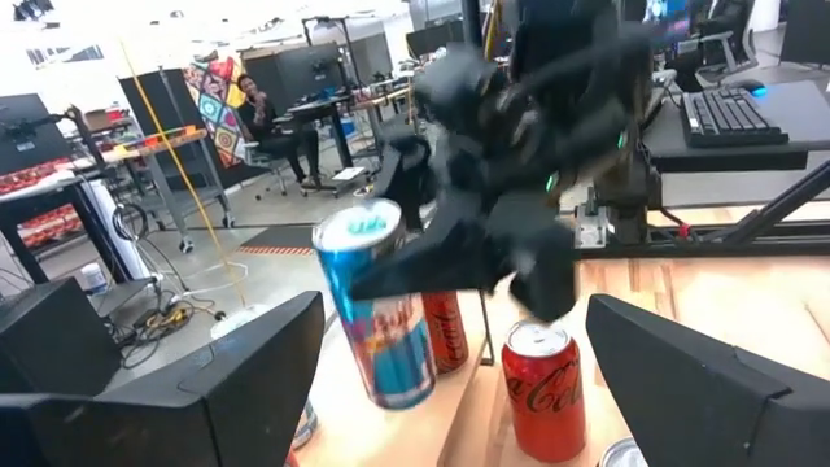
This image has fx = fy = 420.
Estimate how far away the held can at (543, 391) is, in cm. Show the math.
Physical size ≈ 6.0 cm
Edge pixels: (508, 394), (581, 388)
Apparent size = √((581 - 508)² + (394 - 388)²) = 73 px
Depth = focal length × physical size / apparent size = 420 × 6.0 / 73 = 34.5 cm
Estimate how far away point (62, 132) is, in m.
2.793
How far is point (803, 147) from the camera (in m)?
0.752
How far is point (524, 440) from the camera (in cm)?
38.2
